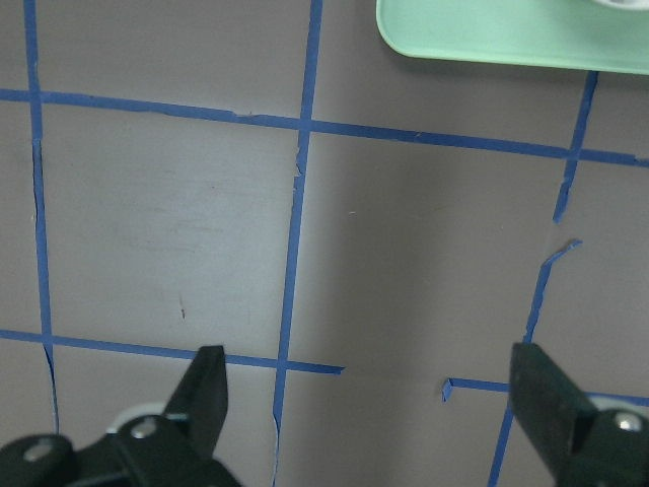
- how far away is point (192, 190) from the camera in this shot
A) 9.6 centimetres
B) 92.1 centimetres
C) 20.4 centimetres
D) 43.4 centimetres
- D
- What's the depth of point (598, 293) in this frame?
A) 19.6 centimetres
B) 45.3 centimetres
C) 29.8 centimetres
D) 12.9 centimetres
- B
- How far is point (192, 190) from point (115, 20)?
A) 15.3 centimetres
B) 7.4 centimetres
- A
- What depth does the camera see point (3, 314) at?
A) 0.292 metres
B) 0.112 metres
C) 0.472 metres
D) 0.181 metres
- C
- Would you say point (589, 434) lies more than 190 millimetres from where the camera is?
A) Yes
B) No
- B
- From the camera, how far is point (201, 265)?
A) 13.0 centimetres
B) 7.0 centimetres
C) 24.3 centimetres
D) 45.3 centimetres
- D
